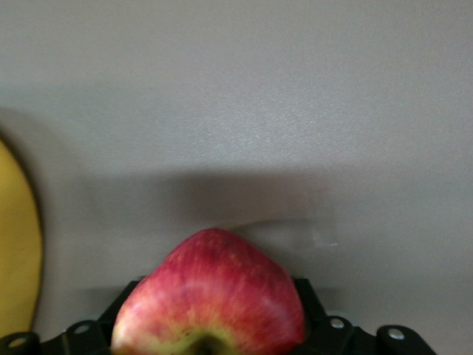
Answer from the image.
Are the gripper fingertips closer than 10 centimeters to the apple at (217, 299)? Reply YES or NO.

YES.

